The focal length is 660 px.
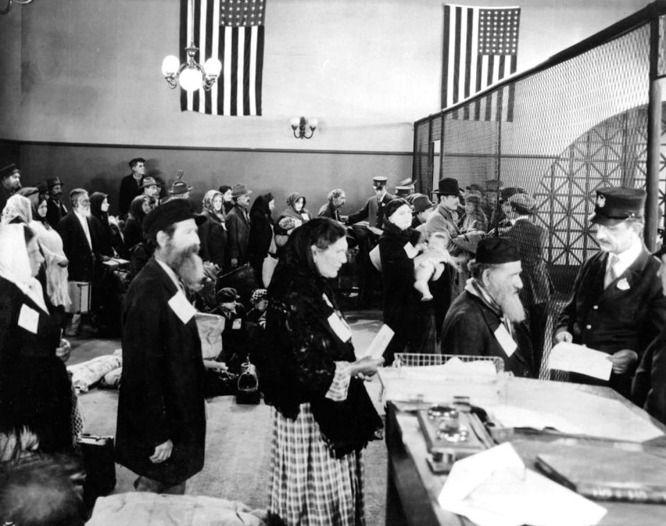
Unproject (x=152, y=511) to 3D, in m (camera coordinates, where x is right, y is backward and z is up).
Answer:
(-0.60, -2.17, -0.82)

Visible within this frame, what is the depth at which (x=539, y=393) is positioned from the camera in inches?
96.2

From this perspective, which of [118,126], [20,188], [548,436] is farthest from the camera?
[118,126]

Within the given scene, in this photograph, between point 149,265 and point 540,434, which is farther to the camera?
point 149,265

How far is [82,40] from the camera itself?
40.8 ft

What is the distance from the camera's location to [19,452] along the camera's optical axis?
2816 mm

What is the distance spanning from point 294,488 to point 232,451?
1989 millimetres

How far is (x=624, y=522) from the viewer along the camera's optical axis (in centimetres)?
147

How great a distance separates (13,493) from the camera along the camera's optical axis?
265 cm

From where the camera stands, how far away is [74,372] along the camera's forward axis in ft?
19.3

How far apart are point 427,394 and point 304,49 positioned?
1136 centimetres

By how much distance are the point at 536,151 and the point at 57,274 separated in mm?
5143

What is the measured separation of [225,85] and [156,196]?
319 cm

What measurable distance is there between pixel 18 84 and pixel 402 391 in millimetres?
12495

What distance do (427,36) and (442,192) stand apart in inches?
282

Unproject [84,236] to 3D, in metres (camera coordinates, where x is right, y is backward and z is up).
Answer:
(-2.93, -7.73, 0.31)

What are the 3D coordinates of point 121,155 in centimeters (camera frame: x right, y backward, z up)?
(-407, -1265, 207)

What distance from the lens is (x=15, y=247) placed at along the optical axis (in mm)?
2977

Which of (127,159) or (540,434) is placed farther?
(127,159)

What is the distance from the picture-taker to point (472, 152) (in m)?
7.34

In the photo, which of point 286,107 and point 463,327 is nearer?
point 463,327

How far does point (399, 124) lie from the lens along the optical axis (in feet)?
42.5

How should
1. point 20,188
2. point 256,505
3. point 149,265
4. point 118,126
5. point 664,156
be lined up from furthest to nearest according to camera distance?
point 118,126
point 664,156
point 20,188
point 256,505
point 149,265
